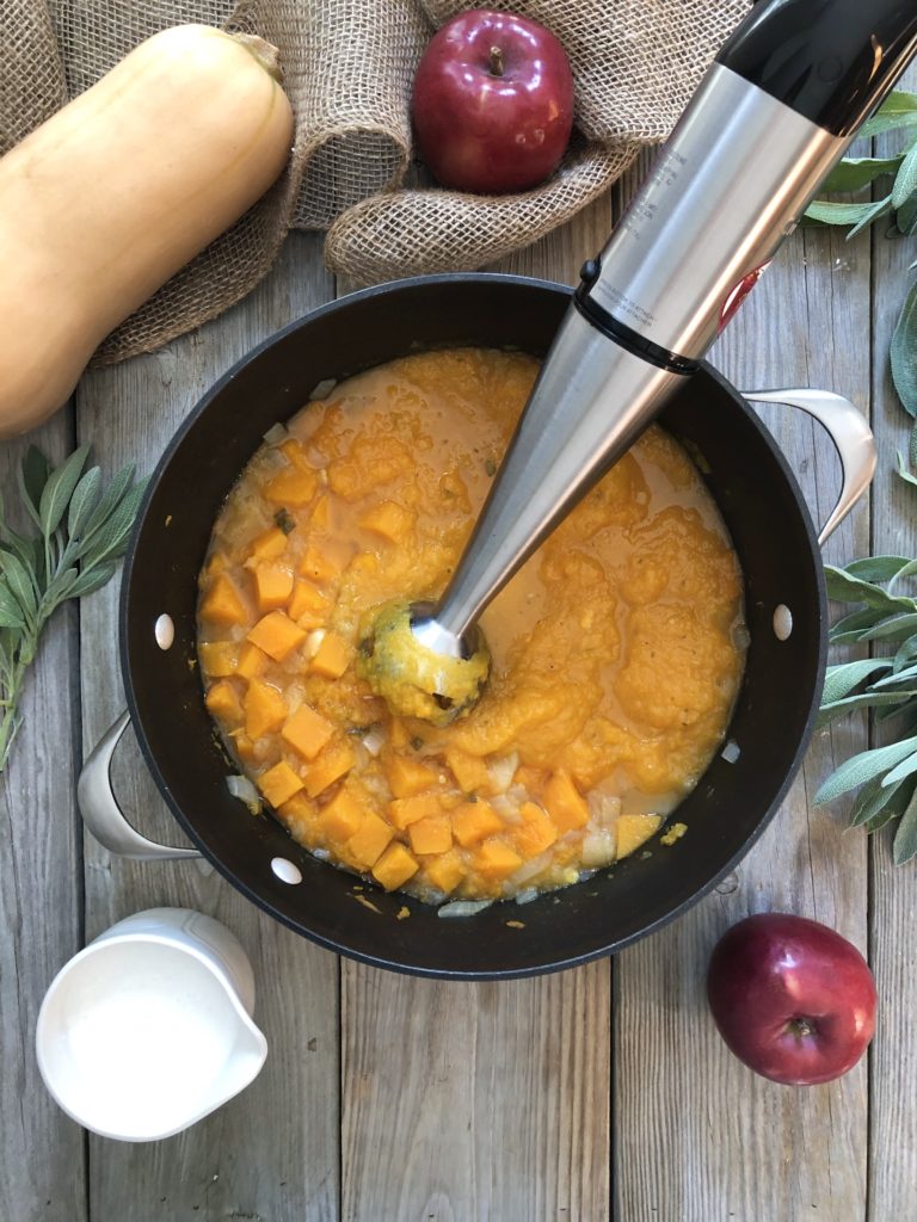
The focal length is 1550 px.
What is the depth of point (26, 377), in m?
0.619
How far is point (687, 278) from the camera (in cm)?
49.4
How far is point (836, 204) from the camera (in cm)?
66.7
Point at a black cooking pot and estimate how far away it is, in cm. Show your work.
Position in the image: (325, 886)
Endpoints: (130, 574), (808, 727)
Size in the image = √((808 - 130)² + (727 - 574)²) = 695 px
Actual size ≈ 28.4 cm
Depth = focal length × actual size / size in the image = 1550 × 28.4 / 695 = 63.3 cm
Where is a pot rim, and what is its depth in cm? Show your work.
Position in the image: (349, 948)
Endpoints: (237, 365), (666, 923)
Size in the image = √((666 - 237)² + (923 - 365)²) = 704 px
Actual size ≈ 26.9 cm
Depth = focal length × actual size / size in the image = 1550 × 26.9 / 704 = 59.2 cm
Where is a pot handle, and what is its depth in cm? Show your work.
Position in the image: (843, 440)
Endpoints: (807, 390), (861, 495)
Size in the image = √((861 - 807)² + (495 - 390)²) = 118 px
Actual size ≈ 4.6 cm
Depth = focal length × actual size / size in the image = 1550 × 4.6 / 118 = 60.4 cm
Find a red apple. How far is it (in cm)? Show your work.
Position in the image: (492, 103)
Endpoints: (490, 193), (497, 12)
Size in the image = √((497 - 490)² + (193 - 12)²) = 181 px
Actual size ≈ 7.2 cm
Depth = focal length × actual size / size in the image = 1550 × 7.2 / 181 = 61.7 cm
